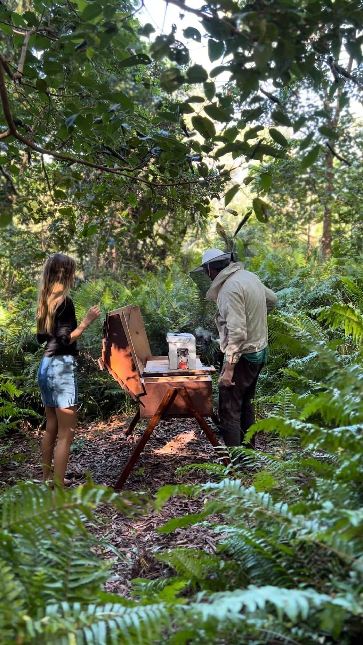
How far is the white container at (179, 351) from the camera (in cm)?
386.5
